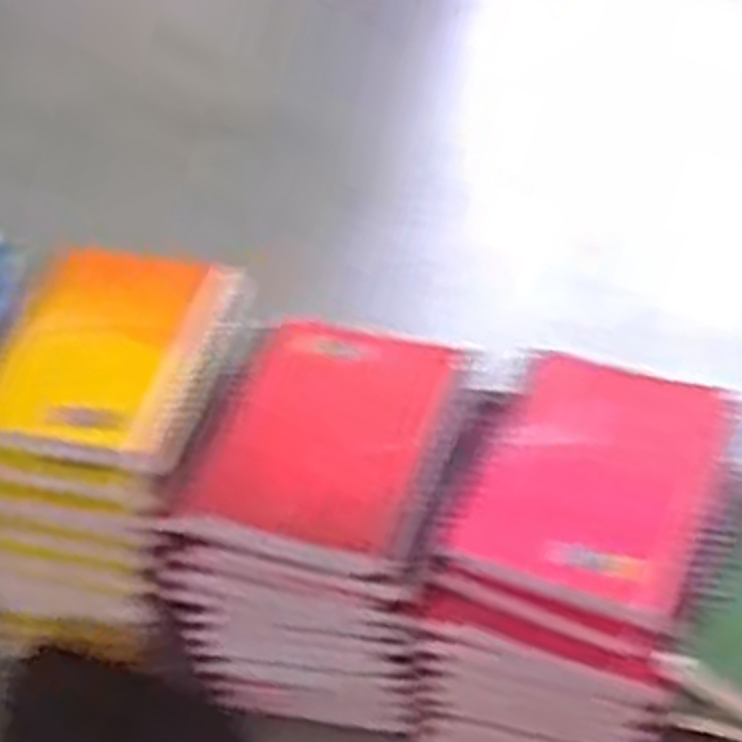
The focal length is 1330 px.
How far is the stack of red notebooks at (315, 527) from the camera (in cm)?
58.9
